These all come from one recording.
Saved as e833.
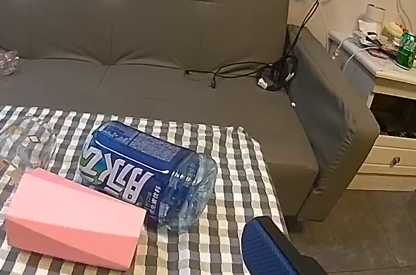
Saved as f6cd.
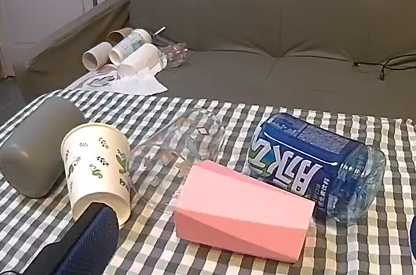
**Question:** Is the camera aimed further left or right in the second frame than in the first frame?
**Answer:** left

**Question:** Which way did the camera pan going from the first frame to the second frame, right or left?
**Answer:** left

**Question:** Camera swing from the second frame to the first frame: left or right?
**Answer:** right

